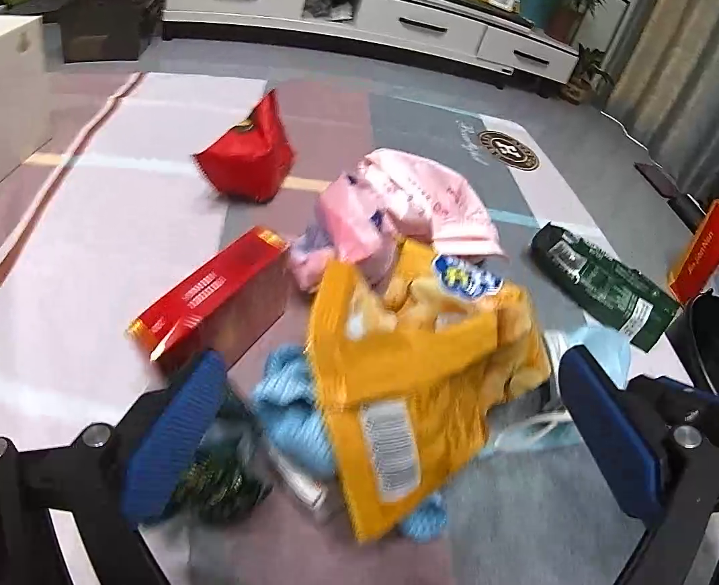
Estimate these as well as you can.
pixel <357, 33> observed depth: 1523 mm
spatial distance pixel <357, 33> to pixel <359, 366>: 1779 mm
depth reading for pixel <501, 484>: 202 mm
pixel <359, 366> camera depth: 147 mm
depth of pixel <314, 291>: 236 mm
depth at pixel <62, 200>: 249 mm
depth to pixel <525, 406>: 238 mm
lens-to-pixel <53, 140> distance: 283 mm
